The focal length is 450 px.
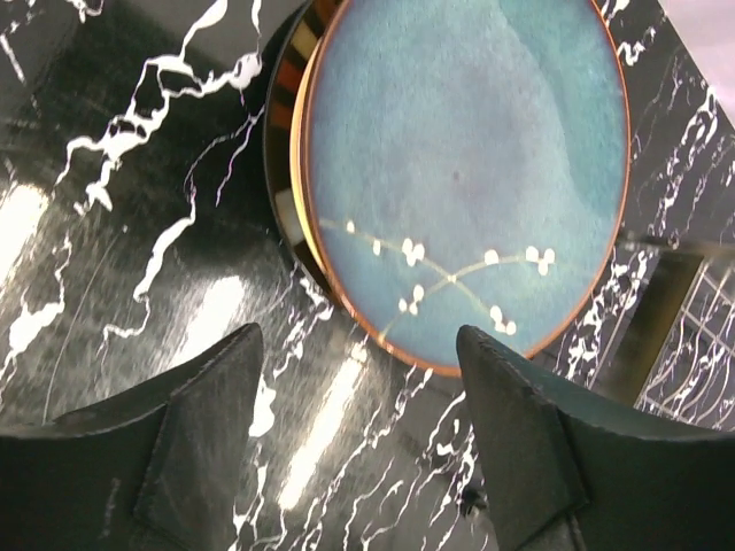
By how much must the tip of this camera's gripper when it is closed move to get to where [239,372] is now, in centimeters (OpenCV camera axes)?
(-3.2, 0.5, -3.4)

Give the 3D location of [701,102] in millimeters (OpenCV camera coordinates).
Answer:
(308, -164, 410)

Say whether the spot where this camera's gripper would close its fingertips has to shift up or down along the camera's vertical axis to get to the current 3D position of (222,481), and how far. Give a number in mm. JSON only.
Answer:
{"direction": "down", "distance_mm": 27}

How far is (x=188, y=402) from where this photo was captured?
0.085 m

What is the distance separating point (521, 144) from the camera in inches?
9.85

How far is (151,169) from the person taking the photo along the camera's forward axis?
0.219 meters

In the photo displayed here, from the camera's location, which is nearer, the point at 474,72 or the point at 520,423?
the point at 520,423

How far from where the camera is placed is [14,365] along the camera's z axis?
0.691 ft

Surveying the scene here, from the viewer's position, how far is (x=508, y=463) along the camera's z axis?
0.096 meters

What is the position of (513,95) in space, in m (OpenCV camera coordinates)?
(0.078, -0.099, 0.239)

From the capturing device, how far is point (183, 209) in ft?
0.754

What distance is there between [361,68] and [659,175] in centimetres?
34.8

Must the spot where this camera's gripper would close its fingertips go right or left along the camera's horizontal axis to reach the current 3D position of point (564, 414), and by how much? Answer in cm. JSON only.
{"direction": "right", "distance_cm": 3.6}

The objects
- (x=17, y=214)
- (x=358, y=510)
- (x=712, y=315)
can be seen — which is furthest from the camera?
(x=712, y=315)

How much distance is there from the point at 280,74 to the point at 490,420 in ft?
0.601

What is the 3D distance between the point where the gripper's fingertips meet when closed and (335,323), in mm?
138

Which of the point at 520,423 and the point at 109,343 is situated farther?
the point at 109,343

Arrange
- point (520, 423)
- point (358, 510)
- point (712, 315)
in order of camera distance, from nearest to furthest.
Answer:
point (520, 423) < point (358, 510) < point (712, 315)

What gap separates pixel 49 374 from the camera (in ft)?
0.716

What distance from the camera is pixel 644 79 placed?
0.369 metres

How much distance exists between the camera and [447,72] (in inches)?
8.50

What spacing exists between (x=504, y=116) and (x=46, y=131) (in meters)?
0.222

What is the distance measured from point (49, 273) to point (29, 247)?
1.4 centimetres

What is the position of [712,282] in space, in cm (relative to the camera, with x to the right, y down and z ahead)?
(30.1, 0.3, 38.7)

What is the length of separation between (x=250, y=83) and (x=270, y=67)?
14mm

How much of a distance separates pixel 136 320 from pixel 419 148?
0.555 feet

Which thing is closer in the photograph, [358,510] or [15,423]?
[15,423]
